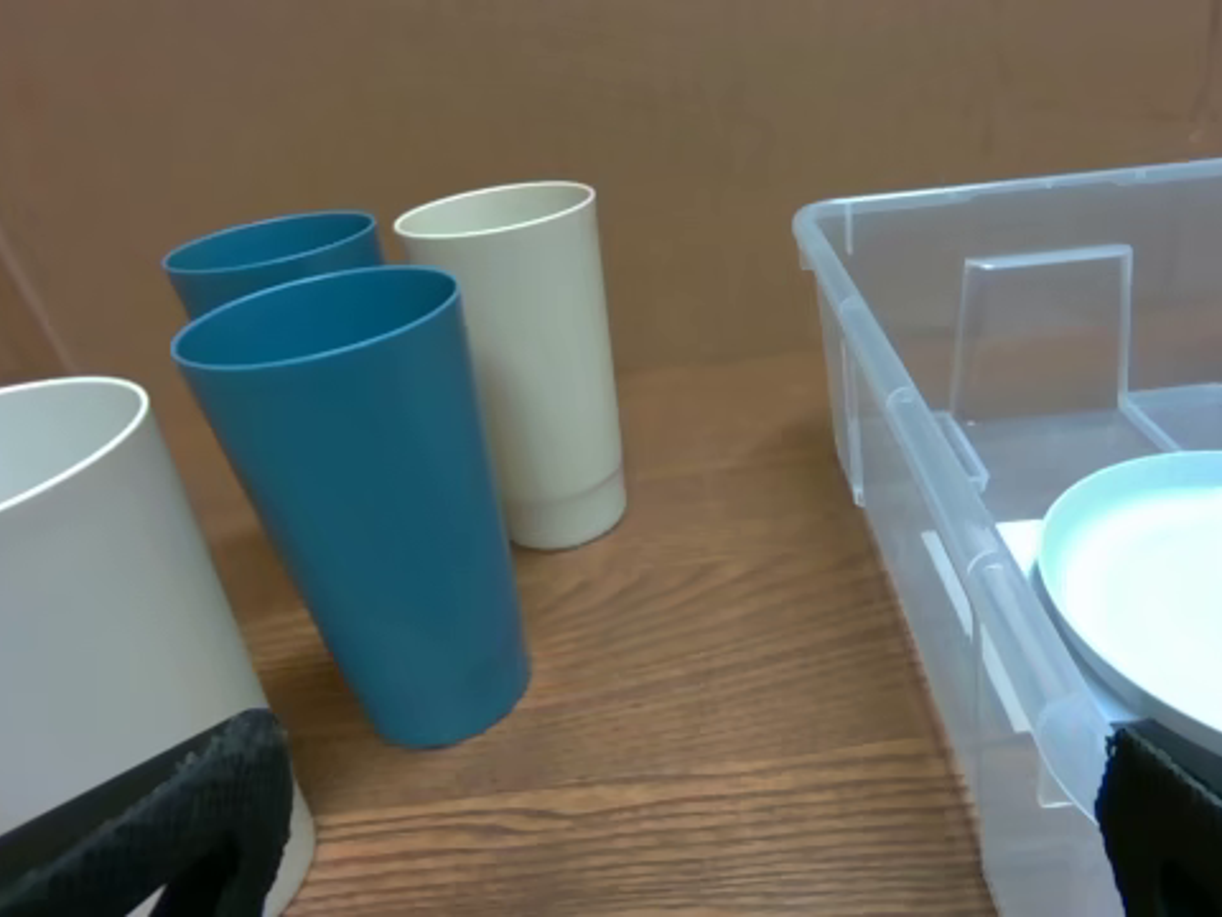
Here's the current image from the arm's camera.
Let's figure out how wide the blue cup @ <324, 365> is. A rough figure will do. roughly 3 in
Of the container @ <1083, 319> and the blue cup @ <324, 365>, which is a longer way from the camera? the container
What's the real length of the blue cup @ <324, 365>, longest dimension? A rough figure will do. roughly 7 in
